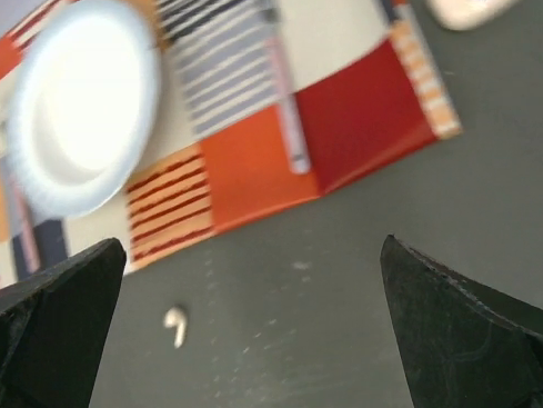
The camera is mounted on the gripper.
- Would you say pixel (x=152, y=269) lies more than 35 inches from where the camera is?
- nope
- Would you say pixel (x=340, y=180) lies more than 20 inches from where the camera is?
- nope
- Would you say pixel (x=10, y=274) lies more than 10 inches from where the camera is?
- yep
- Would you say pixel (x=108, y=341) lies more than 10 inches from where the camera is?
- yep
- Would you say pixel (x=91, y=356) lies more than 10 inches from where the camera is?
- nope
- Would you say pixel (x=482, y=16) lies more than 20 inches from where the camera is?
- nope
